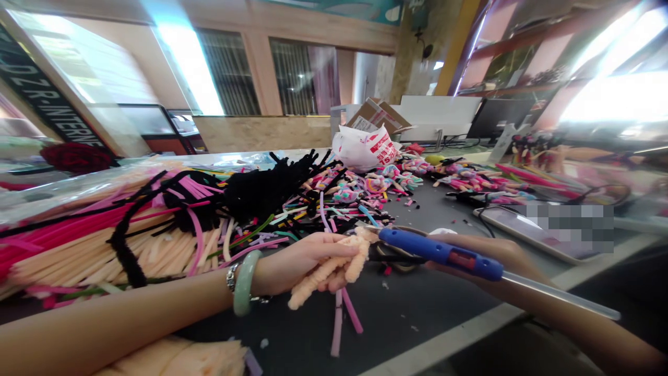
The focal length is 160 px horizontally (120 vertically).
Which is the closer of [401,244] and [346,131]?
[401,244]

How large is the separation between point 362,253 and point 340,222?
5.84 inches

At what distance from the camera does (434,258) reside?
0.492 feet

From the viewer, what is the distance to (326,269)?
178mm

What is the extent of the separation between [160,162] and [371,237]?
2.182 ft

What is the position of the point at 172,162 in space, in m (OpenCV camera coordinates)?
(-0.526, -0.111, 0.519)

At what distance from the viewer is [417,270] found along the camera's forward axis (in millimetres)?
232

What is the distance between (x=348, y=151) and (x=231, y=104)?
89.21 inches

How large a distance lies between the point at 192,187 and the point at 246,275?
1.161 feet

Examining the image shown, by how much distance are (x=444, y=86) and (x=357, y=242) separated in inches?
95.94

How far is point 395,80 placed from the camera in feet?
6.92

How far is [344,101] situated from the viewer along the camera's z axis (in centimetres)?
358.8

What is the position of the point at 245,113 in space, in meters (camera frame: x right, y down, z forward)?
(-1.176, -1.285, 2.096)

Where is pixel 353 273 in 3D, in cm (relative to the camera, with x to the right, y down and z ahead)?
(1.7, 11.4, 16.8)

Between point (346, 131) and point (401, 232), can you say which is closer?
point (401, 232)

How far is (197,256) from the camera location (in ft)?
0.78

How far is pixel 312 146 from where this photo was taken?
2.42 metres

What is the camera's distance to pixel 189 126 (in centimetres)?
275.4

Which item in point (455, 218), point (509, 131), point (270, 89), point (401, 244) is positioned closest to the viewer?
point (401, 244)

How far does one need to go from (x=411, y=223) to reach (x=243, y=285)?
0.31 m

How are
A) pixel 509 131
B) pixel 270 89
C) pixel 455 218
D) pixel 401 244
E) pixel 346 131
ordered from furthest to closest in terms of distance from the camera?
pixel 270 89 → pixel 509 131 → pixel 346 131 → pixel 455 218 → pixel 401 244

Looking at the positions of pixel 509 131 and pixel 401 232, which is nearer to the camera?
pixel 401 232

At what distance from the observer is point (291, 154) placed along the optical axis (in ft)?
2.77
